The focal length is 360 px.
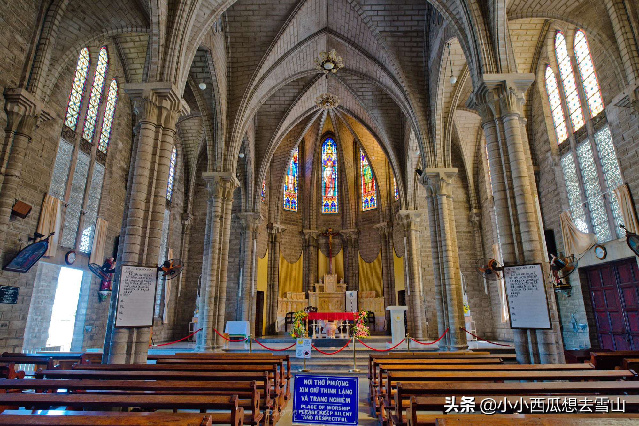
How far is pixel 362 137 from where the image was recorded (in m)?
23.3

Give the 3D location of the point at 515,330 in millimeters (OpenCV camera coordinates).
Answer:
(3850, 2313, 7051)

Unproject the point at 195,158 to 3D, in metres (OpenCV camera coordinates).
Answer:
(-6.82, -3.01, 19.66)

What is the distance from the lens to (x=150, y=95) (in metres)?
8.11

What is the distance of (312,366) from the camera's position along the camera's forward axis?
1062cm

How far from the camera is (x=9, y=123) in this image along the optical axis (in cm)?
880

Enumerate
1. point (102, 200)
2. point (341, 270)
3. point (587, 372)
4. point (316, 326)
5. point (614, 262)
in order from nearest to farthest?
point (587, 372) → point (614, 262) → point (102, 200) → point (316, 326) → point (341, 270)

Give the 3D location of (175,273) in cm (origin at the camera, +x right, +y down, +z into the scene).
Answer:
(-323, 136, 802)

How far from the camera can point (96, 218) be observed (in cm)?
1346

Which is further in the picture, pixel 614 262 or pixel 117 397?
pixel 614 262

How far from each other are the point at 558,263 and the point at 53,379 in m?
8.84

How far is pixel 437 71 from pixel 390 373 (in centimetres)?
1164

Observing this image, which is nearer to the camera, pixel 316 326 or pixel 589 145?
pixel 589 145

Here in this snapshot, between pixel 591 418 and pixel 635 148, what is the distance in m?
10.2

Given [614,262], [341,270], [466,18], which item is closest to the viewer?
[466,18]

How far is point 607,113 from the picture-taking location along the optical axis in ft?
35.8

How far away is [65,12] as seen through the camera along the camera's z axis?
10.9m

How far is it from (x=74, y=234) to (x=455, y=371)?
12.8 m

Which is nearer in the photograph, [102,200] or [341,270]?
[102,200]

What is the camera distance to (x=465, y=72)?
13.2m

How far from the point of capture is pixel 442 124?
1361 centimetres

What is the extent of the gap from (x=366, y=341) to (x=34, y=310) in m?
12.5

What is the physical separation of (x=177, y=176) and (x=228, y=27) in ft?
27.5
